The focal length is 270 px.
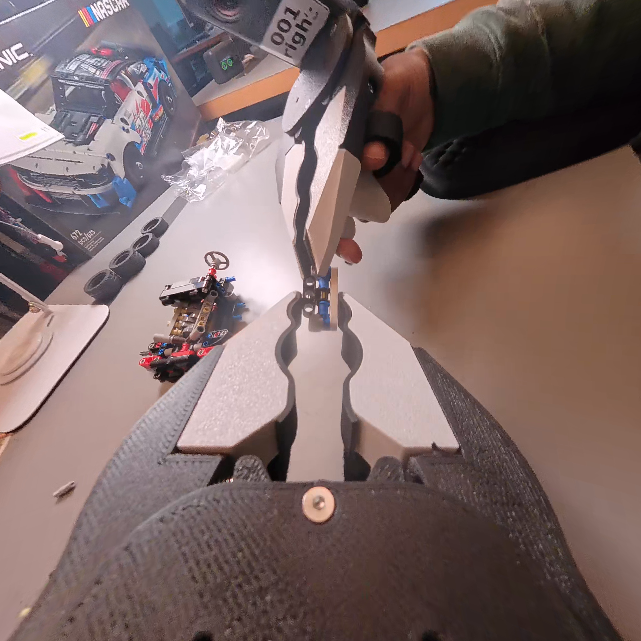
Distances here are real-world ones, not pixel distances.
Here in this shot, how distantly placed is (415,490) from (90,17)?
73.5 centimetres

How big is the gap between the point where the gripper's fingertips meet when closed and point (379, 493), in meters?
0.112

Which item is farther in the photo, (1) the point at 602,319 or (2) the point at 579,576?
(1) the point at 602,319

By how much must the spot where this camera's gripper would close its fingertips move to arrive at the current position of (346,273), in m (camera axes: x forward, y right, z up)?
(0.102, 0.024, 0.030)

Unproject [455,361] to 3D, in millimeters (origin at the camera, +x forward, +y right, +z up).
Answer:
(176, 89, -27)

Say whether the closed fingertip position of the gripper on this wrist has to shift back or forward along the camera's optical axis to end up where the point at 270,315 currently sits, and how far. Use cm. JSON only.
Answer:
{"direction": "back", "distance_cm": 4.1}

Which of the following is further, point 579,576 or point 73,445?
point 73,445

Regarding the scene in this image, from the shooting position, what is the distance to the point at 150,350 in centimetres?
24.5

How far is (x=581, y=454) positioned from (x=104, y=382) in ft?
1.265

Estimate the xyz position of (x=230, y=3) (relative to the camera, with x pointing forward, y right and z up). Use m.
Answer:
(0.149, -0.050, 0.176)

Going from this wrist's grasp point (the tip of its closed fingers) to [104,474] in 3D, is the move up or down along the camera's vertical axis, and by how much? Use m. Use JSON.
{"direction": "down", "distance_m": 0.048}

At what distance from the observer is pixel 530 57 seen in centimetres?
19.2

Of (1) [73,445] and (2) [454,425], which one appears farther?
(1) [73,445]

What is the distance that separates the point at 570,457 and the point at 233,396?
0.165m

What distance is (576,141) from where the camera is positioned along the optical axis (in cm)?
22.8

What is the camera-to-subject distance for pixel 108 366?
297mm

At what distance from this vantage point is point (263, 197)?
40.1 centimetres

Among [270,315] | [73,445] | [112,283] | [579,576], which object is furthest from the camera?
[112,283]

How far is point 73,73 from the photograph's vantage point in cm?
42.1

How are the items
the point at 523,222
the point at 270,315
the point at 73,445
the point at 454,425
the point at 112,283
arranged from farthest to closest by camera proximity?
the point at 112,283 > the point at 73,445 > the point at 523,222 > the point at 270,315 > the point at 454,425

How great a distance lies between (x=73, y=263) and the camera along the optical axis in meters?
0.495

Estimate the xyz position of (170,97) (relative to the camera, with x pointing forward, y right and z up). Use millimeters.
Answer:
(534, -299, 443)

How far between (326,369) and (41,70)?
0.608 m

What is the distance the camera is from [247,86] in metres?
0.561

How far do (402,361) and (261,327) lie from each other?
5.4 cm

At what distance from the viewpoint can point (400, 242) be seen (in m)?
0.254

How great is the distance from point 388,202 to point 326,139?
0.182ft
